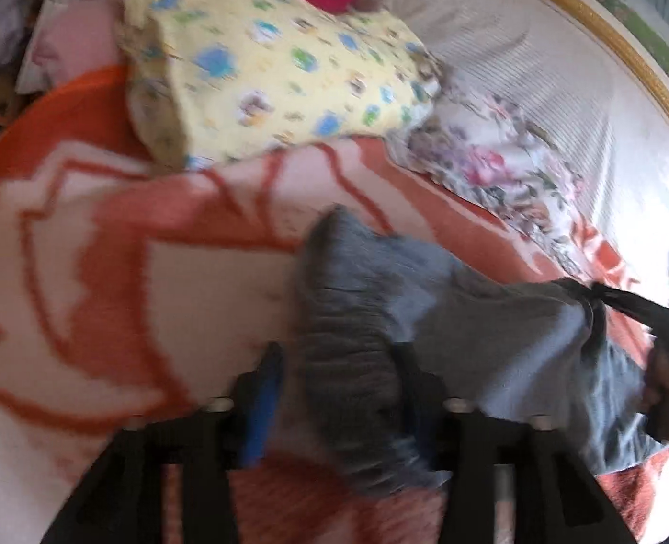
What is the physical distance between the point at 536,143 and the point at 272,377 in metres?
0.595

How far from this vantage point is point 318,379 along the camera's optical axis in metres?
0.140

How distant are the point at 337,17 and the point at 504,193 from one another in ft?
1.386

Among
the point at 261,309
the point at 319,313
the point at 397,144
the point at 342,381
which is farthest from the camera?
the point at 397,144

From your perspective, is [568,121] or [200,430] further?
[568,121]

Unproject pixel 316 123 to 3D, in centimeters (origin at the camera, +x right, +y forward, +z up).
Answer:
(-1.8, 26.0, 14.3)

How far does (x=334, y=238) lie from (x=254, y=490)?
0.488 ft

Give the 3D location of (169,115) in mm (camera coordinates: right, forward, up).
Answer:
(-126, 177, 120)

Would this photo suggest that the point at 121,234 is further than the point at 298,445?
Yes

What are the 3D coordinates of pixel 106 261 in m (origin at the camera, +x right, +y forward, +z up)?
(-0.148, 0.150, 0.006)

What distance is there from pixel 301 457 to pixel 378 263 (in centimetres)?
12.2

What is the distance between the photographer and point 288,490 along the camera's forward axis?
4.76 inches

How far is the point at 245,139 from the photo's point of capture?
0.218 metres

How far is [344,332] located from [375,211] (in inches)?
7.13

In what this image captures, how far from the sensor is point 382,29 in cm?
40.4

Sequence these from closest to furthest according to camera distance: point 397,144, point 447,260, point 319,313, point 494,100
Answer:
1. point 319,313
2. point 447,260
3. point 397,144
4. point 494,100

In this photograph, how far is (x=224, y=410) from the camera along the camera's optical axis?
0.079 m

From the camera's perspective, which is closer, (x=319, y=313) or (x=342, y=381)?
(x=342, y=381)

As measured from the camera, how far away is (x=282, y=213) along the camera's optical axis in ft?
0.820

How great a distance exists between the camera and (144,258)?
0.539ft

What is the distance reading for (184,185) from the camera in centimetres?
19.9

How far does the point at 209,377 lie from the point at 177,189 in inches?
5.55

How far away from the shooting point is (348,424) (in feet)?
0.403
